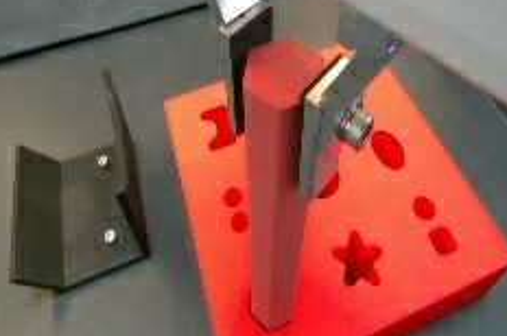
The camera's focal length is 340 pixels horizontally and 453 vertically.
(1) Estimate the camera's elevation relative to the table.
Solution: 27.3 cm
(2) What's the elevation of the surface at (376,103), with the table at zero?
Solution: 4.9 cm
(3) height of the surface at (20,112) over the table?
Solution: 0.0 cm
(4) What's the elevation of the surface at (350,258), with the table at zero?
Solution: 2.5 cm
